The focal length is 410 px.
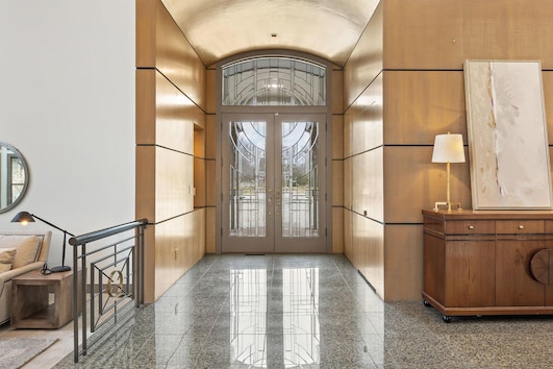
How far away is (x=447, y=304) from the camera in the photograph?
377 centimetres

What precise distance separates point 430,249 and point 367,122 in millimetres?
1920

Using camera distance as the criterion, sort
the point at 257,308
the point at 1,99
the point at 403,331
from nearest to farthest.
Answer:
1. the point at 403,331
2. the point at 257,308
3. the point at 1,99

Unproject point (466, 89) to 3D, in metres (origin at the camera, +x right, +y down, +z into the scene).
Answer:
(2.02, -1.01, 4.39)

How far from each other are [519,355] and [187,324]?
266 centimetres

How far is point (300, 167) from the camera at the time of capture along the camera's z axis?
7.58 meters

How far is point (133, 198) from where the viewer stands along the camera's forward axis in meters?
4.93

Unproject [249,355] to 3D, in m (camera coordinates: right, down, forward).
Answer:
(-0.20, 1.26, 3.04)

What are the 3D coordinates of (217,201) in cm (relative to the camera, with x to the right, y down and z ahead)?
(-107, 31, 752)

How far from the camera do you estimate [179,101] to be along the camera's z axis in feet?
18.1

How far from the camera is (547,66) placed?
14.5ft

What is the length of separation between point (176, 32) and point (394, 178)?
10.8 feet

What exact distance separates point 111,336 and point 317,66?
228 inches

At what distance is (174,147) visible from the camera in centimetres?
526

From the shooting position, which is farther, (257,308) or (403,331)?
(257,308)

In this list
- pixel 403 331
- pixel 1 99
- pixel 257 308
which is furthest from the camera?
pixel 1 99

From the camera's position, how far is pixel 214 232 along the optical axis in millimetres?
7541

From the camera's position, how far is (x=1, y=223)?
5.07m

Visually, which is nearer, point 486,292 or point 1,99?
point 486,292

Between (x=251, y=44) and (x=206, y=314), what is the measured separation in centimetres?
477

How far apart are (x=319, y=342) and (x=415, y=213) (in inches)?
74.1

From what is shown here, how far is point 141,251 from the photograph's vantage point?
14.4 feet

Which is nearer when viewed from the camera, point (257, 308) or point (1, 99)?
point (257, 308)
